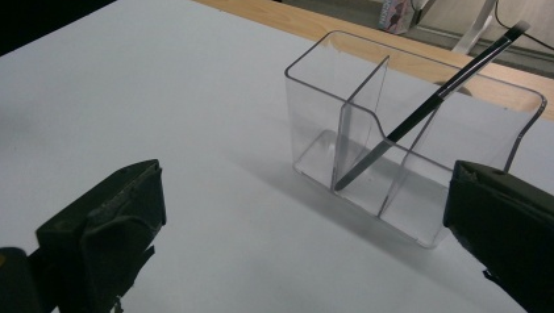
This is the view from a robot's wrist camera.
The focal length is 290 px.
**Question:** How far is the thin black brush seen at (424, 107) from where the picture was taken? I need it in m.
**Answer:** 0.174 m

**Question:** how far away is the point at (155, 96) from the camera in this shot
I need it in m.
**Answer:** 0.334 m

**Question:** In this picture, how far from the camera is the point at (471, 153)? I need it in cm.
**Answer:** 19.5 cm

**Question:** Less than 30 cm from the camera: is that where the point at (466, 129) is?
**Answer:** yep

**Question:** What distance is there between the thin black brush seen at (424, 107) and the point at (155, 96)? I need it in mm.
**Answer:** 284 mm

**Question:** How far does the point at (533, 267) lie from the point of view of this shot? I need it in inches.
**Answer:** 2.4 in

